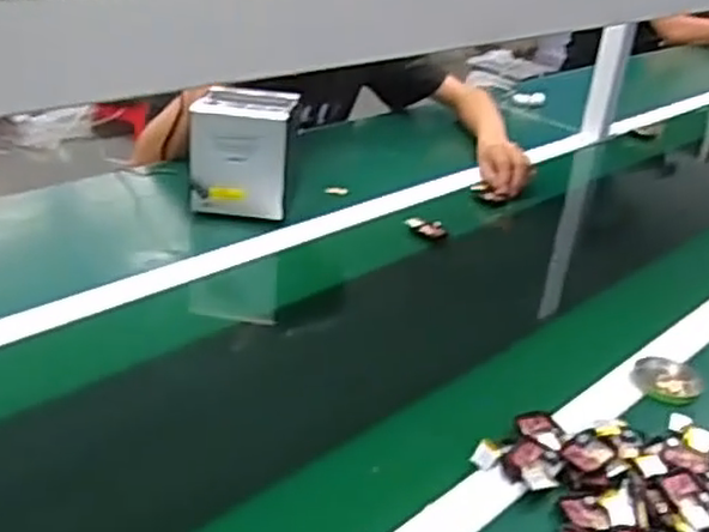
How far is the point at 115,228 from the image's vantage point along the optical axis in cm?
112.5

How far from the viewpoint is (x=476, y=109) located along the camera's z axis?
1.45 m

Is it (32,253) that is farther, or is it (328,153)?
(328,153)

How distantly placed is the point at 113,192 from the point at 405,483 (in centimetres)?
67.6

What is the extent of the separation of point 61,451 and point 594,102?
1.21 meters

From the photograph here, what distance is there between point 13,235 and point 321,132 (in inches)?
24.55

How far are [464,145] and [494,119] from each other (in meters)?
0.13

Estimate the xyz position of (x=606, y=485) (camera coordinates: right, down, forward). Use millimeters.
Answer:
(203, 177, 654)

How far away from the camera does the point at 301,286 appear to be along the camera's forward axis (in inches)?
43.89

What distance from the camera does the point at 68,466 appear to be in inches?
23.43

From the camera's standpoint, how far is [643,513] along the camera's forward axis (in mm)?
611

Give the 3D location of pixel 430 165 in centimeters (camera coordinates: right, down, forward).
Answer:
(14.1, -18.5, 150.4)

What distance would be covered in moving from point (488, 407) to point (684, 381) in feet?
0.73

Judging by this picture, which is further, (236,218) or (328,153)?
(328,153)

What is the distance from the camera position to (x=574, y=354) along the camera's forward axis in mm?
855

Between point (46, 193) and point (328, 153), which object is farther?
point (328, 153)

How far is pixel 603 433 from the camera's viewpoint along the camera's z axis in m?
0.70

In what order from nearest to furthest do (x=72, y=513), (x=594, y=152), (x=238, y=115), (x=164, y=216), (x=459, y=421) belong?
(x=72, y=513), (x=459, y=421), (x=238, y=115), (x=164, y=216), (x=594, y=152)

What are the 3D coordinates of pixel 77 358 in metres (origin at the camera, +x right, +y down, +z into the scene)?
(-0.314, 0.105, 0.916)

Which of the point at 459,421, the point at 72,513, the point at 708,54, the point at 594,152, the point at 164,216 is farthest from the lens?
the point at 708,54

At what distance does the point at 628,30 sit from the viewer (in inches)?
56.46

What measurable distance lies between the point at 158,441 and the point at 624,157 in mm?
1391

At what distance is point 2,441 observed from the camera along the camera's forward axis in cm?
58.0
